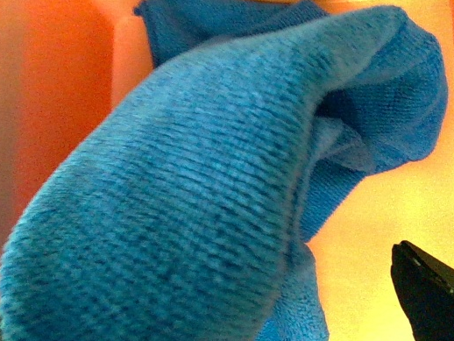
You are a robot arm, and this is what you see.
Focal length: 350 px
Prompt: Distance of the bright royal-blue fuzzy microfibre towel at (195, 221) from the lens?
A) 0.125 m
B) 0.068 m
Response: B

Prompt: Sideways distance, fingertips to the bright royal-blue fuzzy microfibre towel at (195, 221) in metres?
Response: 0.011 m left.

